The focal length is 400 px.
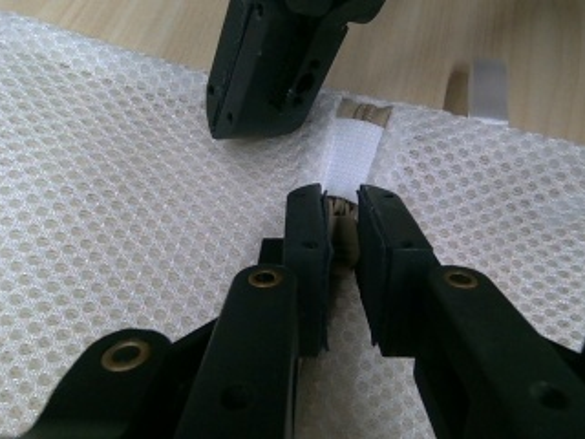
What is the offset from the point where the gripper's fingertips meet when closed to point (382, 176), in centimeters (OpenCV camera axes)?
(1.1, -2.0, 0.1)

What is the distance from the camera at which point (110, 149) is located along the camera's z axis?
0.391 feet

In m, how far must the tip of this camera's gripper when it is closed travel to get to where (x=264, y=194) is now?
0.028

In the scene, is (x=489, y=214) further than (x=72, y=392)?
Yes

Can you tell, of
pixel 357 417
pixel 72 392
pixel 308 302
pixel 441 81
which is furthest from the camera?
pixel 441 81

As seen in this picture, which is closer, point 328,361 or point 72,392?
point 72,392

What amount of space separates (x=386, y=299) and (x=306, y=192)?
3.3 centimetres

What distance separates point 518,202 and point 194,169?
9.6cm

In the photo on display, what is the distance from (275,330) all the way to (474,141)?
0.095m

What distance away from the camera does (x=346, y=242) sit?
0.090m

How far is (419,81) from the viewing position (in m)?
0.132

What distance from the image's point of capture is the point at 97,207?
112 millimetres

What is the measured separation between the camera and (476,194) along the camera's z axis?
0.114m

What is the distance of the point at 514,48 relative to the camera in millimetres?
138

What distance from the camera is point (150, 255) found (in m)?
0.109

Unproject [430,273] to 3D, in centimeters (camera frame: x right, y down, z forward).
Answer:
(2.2, 0.9, 6.3)

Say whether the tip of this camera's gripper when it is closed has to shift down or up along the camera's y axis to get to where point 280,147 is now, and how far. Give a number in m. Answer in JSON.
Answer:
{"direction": "up", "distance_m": 0.029}

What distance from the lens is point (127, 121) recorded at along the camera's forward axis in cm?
12.3

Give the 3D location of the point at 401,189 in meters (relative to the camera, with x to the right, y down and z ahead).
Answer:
(0.032, -0.009, 0.114)

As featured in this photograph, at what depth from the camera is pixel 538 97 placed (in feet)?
0.434

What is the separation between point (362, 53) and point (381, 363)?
99mm

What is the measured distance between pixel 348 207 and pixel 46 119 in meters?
0.094

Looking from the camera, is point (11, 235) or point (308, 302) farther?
point (11, 235)

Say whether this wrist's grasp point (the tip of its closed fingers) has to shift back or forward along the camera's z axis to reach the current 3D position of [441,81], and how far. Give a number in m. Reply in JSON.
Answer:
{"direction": "forward", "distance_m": 0.019}

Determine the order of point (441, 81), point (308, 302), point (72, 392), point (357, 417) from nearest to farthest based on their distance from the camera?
point (72, 392)
point (308, 302)
point (357, 417)
point (441, 81)

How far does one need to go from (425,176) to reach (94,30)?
117 millimetres

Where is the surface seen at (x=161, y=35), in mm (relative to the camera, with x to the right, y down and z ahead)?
(-43, -61, 134)
